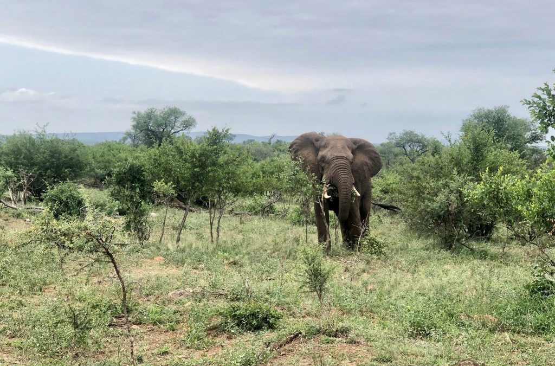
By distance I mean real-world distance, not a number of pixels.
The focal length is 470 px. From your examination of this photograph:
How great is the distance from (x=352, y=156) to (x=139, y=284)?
821 centimetres

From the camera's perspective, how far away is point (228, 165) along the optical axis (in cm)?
1631

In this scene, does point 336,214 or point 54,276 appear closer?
point 54,276

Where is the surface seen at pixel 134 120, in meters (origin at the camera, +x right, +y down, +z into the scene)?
(-19.45, -8.56, 63.62)

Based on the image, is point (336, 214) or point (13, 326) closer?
point (13, 326)

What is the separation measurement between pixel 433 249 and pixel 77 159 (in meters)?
20.2

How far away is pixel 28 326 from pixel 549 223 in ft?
29.5

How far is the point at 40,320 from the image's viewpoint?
788 centimetres

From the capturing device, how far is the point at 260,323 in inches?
306

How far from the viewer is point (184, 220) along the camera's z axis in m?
16.1

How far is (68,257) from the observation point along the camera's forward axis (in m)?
13.0

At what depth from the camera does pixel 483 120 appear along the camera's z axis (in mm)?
42594

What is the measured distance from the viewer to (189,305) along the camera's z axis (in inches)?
355

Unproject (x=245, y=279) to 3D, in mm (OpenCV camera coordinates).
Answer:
(-646, 1967, 9523)

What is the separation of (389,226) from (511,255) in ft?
29.1

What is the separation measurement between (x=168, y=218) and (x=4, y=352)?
54.6ft

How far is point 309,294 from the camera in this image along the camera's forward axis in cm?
962

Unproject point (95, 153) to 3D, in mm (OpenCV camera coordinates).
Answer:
(-15157, -2440, 38938)

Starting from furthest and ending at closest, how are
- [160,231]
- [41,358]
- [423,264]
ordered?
[160,231], [423,264], [41,358]

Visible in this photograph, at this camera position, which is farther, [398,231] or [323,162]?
[398,231]

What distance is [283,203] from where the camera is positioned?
88.5ft

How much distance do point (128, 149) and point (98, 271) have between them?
3195cm

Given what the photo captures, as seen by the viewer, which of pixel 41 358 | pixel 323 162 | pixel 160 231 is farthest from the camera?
pixel 160 231
